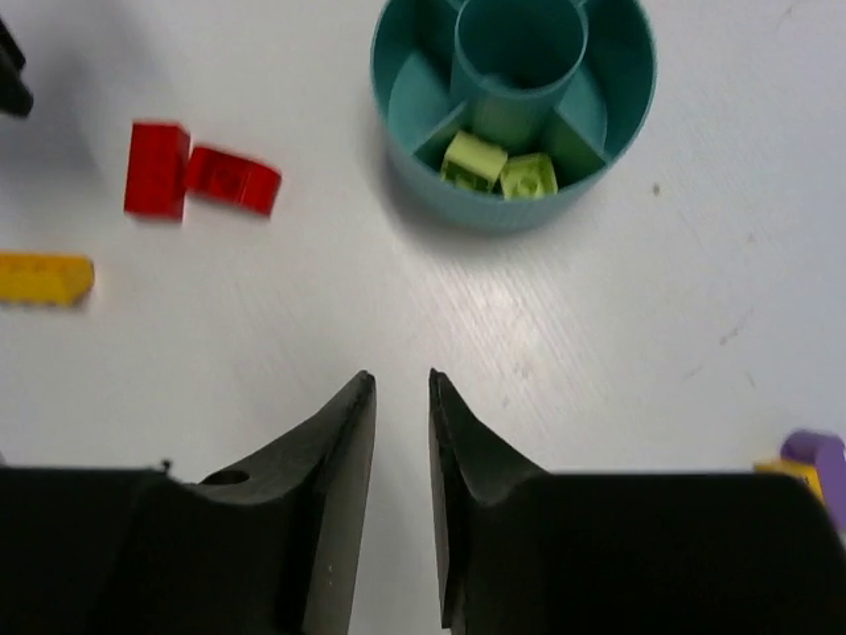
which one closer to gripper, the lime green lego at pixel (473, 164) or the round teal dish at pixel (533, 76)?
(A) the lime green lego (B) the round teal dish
A
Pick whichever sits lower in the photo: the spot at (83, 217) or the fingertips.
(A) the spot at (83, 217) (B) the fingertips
B
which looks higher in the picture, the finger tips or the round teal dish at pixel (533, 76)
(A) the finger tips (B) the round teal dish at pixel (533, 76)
B
